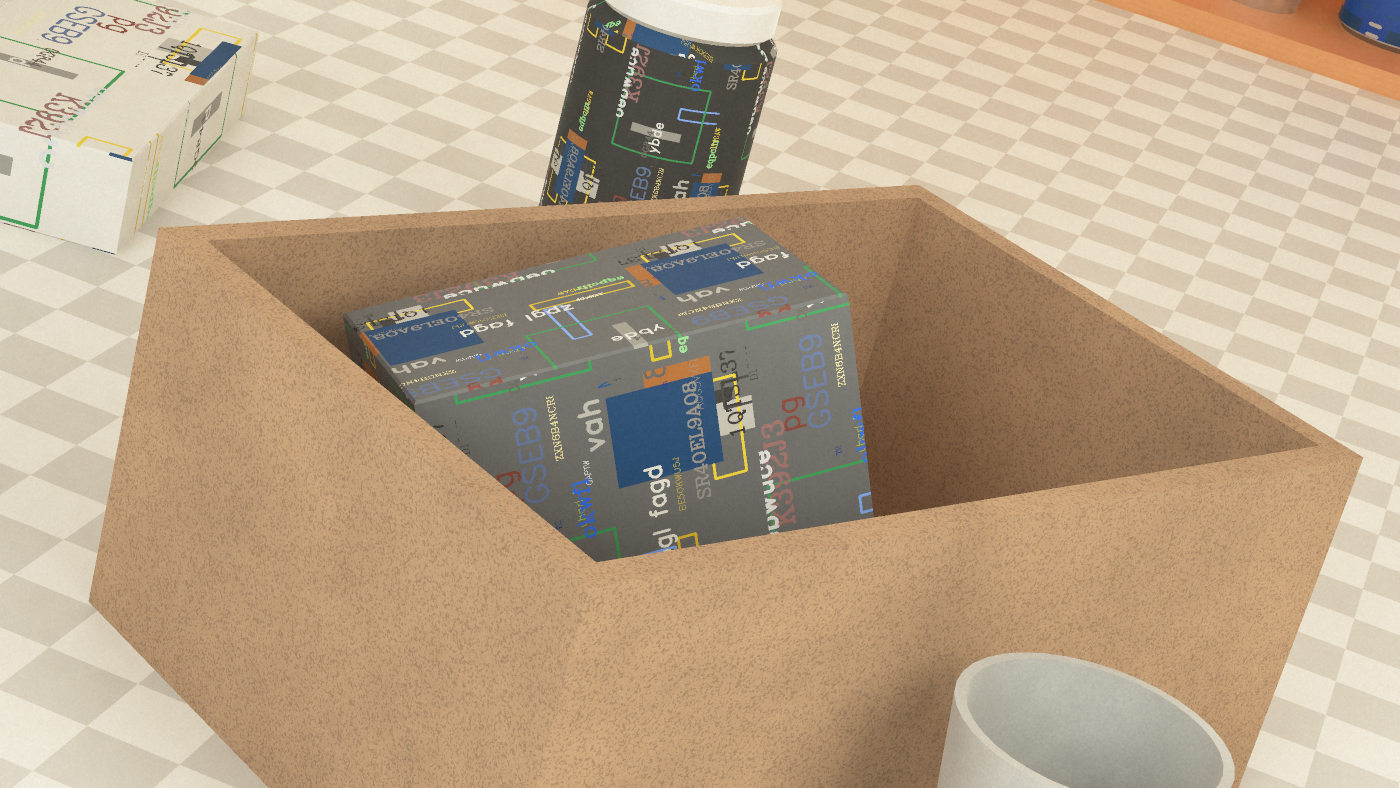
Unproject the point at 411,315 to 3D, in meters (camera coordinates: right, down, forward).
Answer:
(-0.081, -0.022, 0.817)

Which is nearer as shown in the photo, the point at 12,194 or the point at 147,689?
the point at 147,689

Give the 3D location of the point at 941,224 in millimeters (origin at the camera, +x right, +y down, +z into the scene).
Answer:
(81, -57, 983)

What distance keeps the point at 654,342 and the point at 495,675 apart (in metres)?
0.113

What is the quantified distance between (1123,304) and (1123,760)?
55.7 centimetres

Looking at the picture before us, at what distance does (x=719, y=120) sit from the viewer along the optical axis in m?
1.061

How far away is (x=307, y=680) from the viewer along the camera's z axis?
769 mm

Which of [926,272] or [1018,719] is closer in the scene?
[1018,719]

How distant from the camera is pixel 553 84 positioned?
4.553ft

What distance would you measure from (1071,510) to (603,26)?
34.3cm

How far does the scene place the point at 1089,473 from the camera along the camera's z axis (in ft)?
3.093

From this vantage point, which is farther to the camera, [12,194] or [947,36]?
[947,36]

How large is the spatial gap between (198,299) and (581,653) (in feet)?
0.574

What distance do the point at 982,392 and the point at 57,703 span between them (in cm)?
33.4

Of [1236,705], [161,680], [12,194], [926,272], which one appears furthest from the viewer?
[12,194]

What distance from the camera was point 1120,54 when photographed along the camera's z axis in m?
1.695

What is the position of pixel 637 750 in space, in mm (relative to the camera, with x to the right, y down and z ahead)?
(-15, 87, 717)

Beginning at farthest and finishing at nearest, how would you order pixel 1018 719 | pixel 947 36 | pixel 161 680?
pixel 947 36, pixel 161 680, pixel 1018 719

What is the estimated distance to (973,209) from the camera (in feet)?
4.510

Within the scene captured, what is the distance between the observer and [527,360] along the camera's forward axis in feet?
2.538

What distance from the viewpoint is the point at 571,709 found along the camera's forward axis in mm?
693

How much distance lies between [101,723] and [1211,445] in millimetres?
347

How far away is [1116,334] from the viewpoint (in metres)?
0.929
